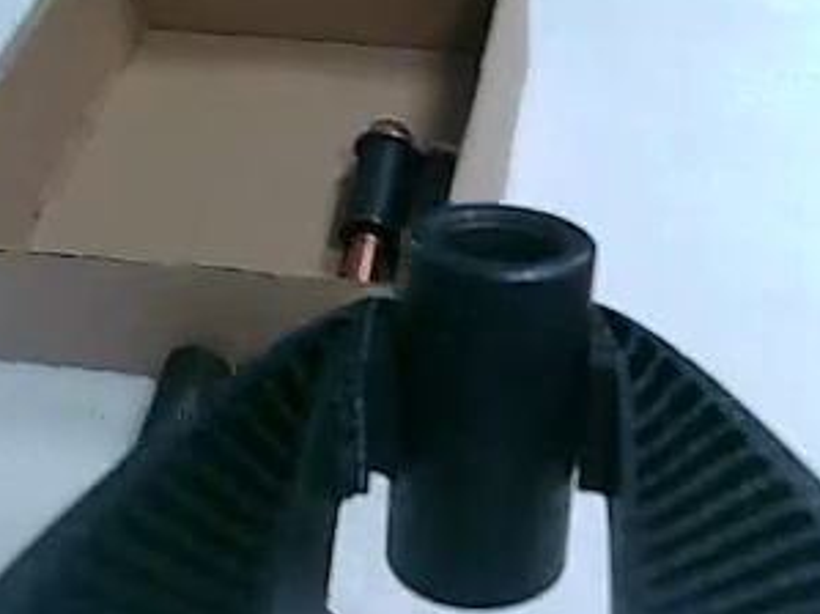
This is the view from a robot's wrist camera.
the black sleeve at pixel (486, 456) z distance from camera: 13.3 cm
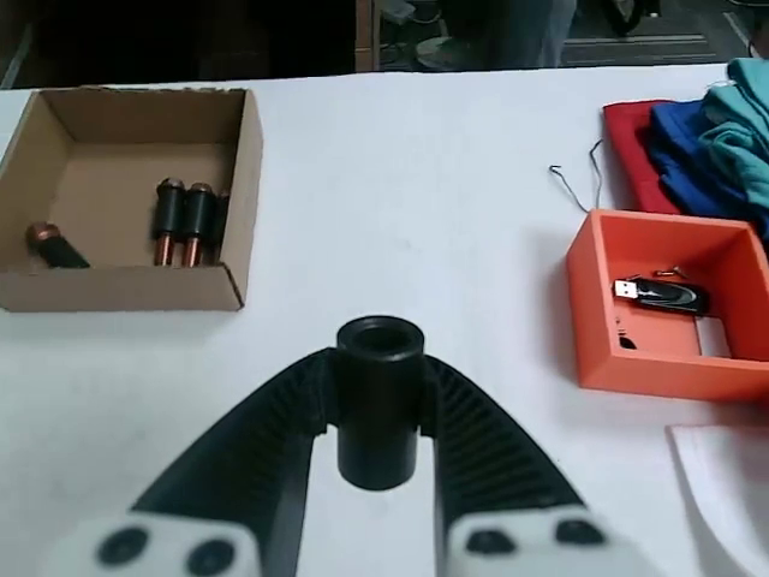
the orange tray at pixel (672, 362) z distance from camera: 28.6 cm
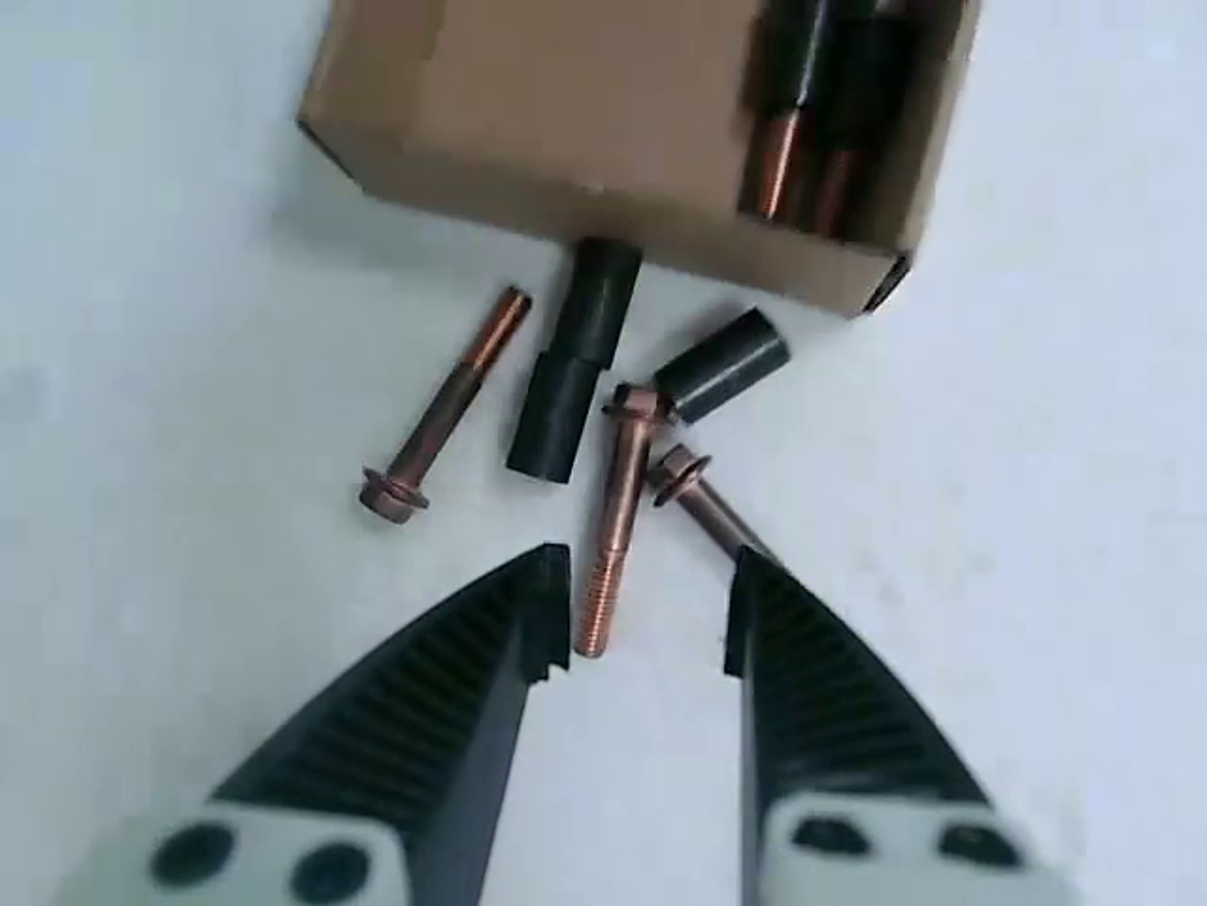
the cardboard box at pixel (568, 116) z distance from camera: 24.0 cm
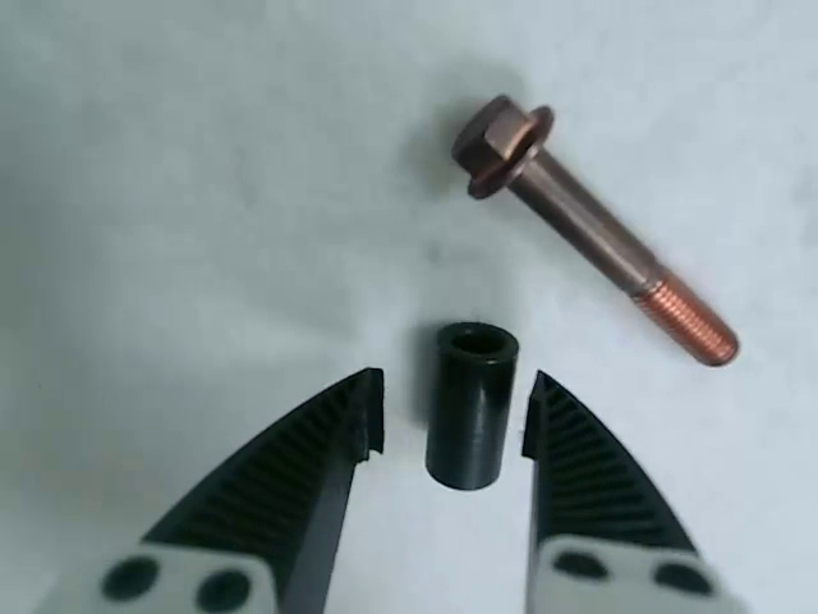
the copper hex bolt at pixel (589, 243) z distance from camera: 11.1 cm
